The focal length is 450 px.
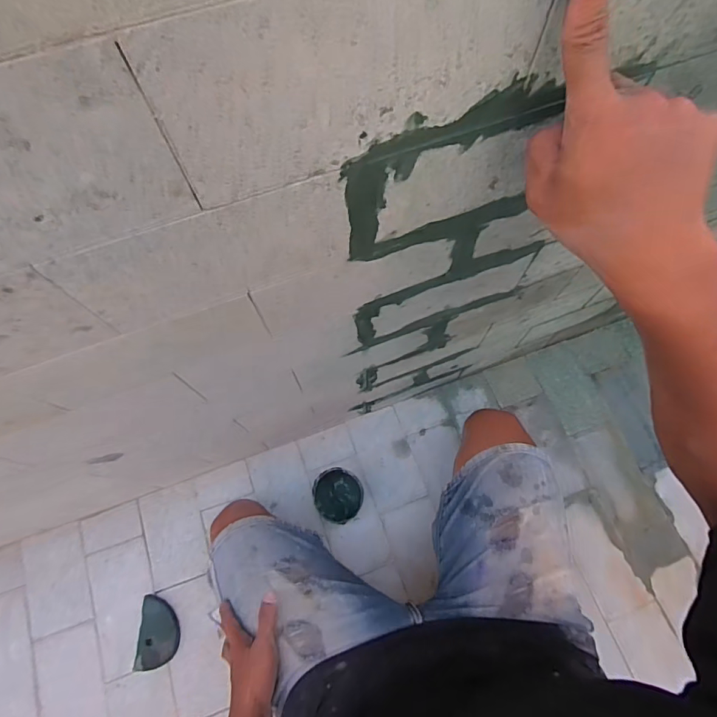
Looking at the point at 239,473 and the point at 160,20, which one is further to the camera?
the point at 239,473

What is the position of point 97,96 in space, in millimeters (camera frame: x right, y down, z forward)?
(-108, -108, 185)

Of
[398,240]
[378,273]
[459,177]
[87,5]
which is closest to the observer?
[87,5]

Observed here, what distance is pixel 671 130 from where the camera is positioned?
0.229 metres

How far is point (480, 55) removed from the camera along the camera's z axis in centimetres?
23.7

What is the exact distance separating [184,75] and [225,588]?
2.066 ft

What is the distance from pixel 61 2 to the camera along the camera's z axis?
0.155 m

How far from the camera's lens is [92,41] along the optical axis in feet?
0.554

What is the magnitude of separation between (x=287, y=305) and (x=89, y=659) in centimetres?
73.9

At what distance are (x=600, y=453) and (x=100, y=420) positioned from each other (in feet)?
2.773

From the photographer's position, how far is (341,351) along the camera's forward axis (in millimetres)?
544

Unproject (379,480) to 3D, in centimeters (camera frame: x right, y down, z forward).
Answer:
(3.9, 22.9, 84.4)

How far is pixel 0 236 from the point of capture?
228 millimetres

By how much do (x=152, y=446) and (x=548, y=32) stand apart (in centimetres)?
61.4

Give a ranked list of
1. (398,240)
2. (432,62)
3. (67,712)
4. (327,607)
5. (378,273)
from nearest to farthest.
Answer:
(432,62) < (398,240) < (378,273) < (327,607) < (67,712)

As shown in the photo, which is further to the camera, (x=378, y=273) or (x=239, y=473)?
(x=239, y=473)

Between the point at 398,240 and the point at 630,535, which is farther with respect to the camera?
the point at 630,535

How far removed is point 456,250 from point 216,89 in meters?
0.274

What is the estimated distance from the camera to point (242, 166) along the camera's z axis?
244 mm

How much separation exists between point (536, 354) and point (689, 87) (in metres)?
0.660

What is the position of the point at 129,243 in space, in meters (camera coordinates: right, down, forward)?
(-0.133, -0.067, 0.261)

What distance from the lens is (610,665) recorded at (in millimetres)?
737

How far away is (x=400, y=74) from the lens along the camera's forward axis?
0.229 m
